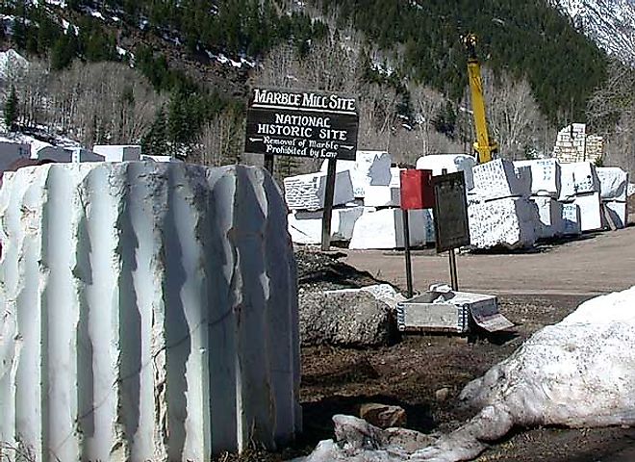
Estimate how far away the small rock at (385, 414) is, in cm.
499.6
